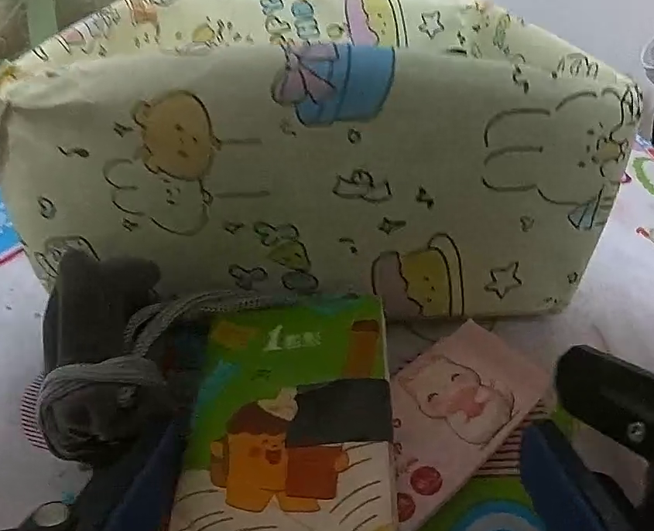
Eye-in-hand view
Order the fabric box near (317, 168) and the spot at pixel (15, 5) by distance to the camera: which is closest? Should be the fabric box near (317, 168).
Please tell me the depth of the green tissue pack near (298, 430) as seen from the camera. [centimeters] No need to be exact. The depth is 11 centimeters.
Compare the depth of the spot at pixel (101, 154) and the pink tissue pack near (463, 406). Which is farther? The pink tissue pack near (463, 406) is the farther one.
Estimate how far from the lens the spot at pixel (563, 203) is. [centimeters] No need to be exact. Looks like 14 centimeters.
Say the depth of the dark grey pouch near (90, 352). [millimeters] Its depth is about 106 millimeters.
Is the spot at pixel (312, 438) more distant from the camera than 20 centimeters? No
